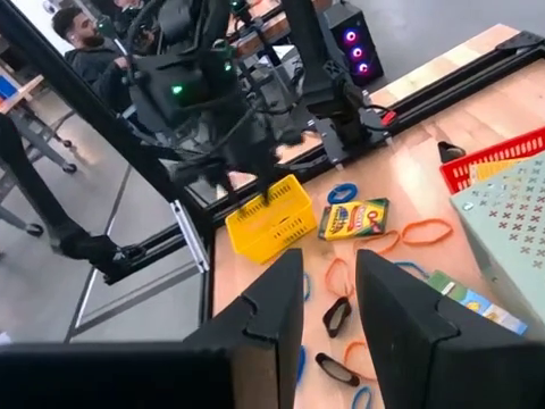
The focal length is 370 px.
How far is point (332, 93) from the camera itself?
0.633 metres

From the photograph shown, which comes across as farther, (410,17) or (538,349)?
(410,17)

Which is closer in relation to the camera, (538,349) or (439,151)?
(538,349)

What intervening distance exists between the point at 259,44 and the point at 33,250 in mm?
3216

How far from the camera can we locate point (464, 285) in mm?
433

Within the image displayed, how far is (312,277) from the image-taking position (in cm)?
56.9

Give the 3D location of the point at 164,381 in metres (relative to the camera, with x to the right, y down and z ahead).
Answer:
(-0.010, 0.016, 0.034)

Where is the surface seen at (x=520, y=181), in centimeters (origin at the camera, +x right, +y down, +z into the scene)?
(23.7, -2.2, 33.4)

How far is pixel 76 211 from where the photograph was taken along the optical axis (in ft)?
12.371

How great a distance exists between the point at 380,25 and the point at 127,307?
119.32 inches

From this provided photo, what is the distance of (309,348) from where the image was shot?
0.490 m

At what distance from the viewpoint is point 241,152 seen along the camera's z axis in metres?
0.454

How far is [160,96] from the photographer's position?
396 mm

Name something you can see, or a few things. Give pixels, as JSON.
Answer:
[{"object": "yellow basket", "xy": [270, 216]}]

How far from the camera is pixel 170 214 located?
2.724m

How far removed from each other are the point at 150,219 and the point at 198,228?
7.169 ft

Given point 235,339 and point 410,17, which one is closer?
point 235,339

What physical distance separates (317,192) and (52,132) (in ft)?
17.032
